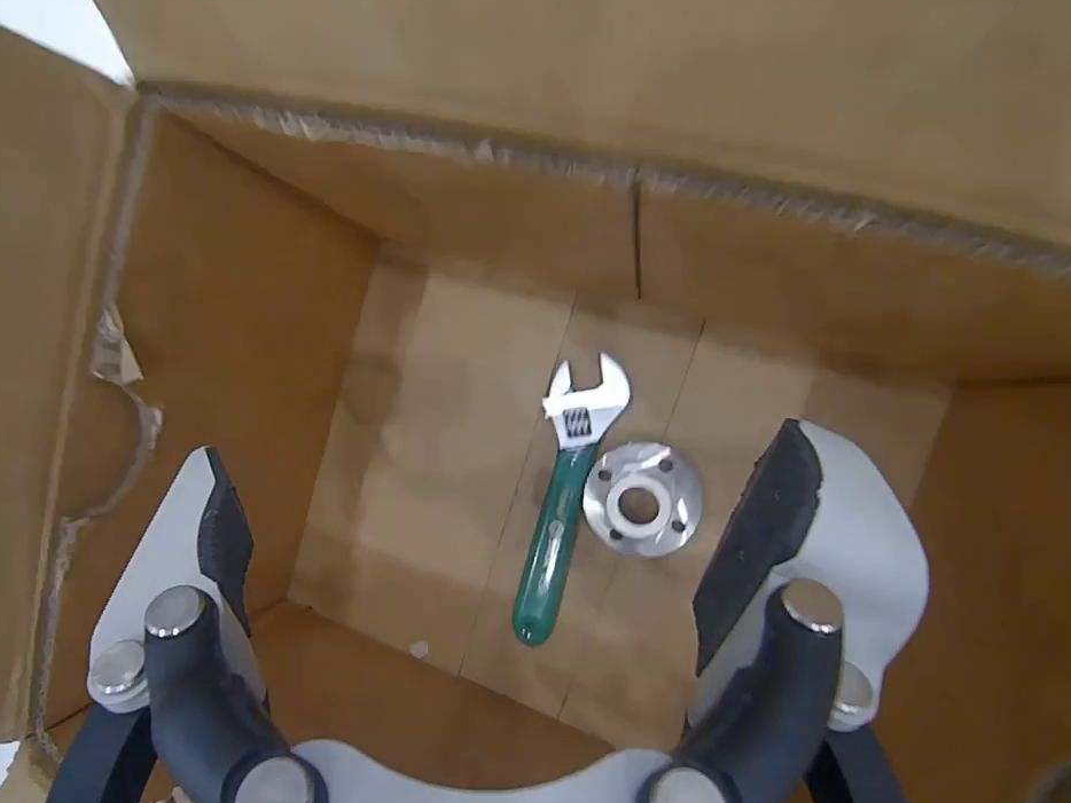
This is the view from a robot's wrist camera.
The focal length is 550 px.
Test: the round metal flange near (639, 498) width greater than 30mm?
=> Yes
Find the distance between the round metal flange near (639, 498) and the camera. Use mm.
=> The round metal flange near (639, 498) sits about 264mm away.
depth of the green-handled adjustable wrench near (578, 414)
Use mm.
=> Approximately 270mm.
